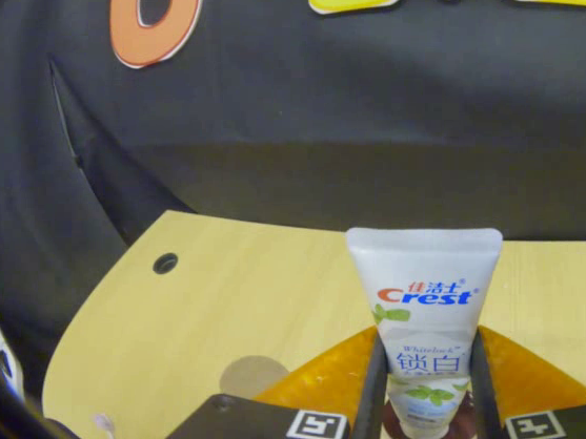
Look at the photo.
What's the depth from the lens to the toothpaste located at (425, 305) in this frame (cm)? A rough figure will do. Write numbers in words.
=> ten centimetres
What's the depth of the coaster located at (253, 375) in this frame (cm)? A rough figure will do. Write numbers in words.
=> thirty-four centimetres
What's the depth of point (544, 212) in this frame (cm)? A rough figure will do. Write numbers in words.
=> thirty-five centimetres
